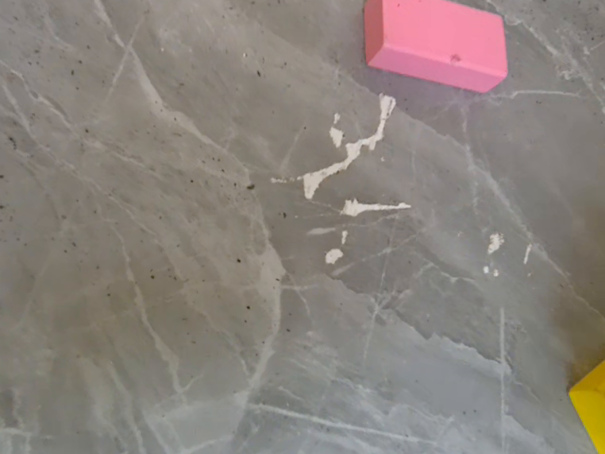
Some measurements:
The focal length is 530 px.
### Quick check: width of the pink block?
Around 1.2 in

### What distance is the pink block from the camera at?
Around 8.5 in

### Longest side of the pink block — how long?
Around 2.5 in

